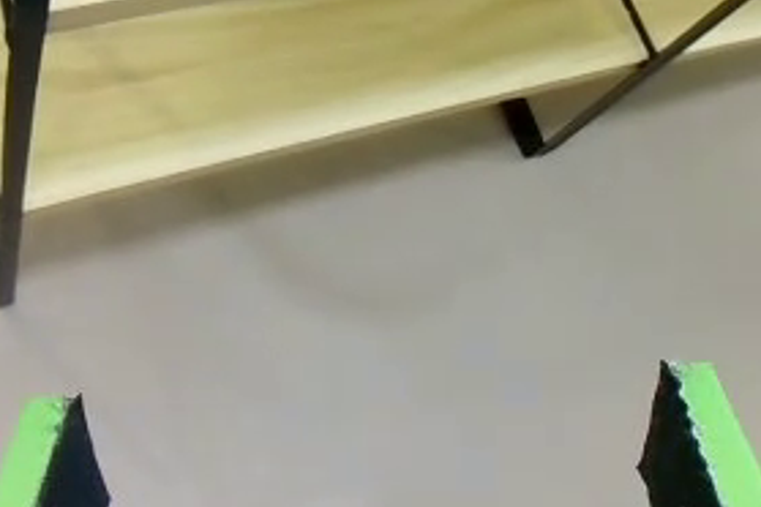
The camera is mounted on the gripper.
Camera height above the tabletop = 60.4 centimetres
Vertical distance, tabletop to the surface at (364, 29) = 16.2 centimetres
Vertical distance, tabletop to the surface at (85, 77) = 16.2 centimetres
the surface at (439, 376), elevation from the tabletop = 0.0 centimetres
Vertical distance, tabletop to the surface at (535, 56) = 16.2 centimetres
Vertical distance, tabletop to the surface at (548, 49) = 16.3 centimetres
